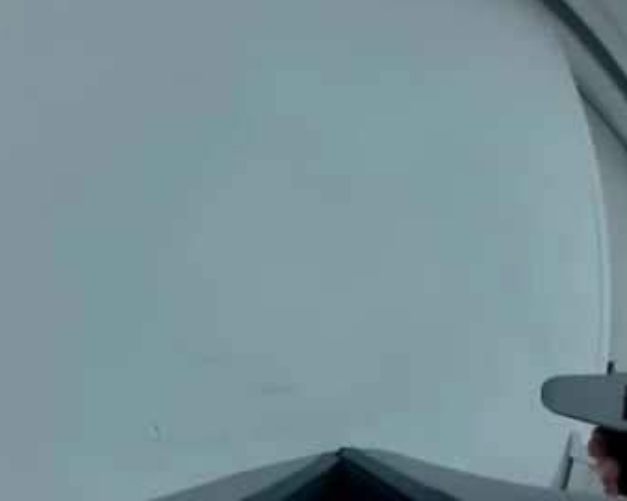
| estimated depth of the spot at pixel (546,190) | 563mm. |
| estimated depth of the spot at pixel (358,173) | 417mm. |
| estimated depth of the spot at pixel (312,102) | 422mm. |
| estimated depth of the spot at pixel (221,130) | 376mm. |
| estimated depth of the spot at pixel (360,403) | 344mm. |
